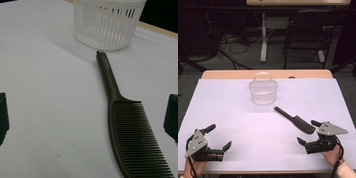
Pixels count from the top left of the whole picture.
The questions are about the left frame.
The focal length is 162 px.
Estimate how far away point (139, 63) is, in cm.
29.4
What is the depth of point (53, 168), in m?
0.156
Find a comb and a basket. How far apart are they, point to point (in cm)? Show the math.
Comb: at (132, 136), depth ~ 17.4 cm
Basket: at (106, 22), depth ~ 28.2 cm
Gap in the image plane ~ 16.8 cm
Depth gap = 28.2 - 17.4 = 10.8 cm
Distance = sqrt(gap in the image plane**2 + depth gap**2) = sqrt(16.8**2 + 10.8**2) = 20.0 cm
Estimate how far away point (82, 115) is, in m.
0.204
